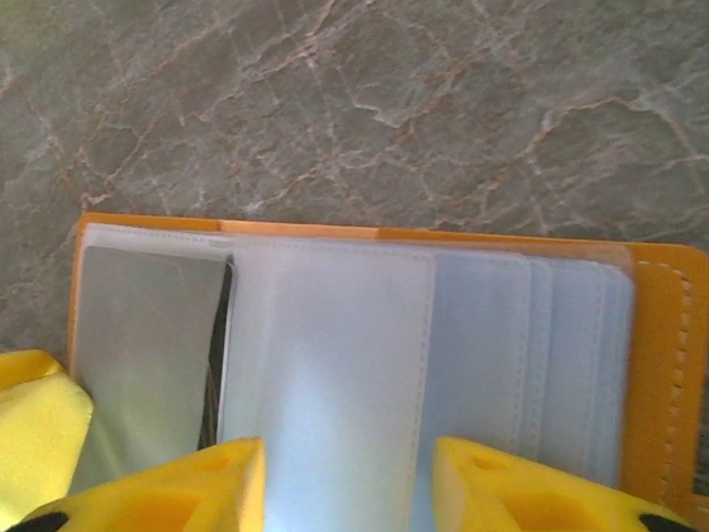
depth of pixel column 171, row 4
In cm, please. approximately 14.0cm
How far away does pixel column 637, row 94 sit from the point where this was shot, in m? approximately 0.086m
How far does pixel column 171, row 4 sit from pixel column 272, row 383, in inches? approximately 4.4in
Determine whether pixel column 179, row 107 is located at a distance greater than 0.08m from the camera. yes
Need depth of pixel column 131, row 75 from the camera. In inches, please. approximately 5.8in
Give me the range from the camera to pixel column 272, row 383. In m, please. approximately 0.103m
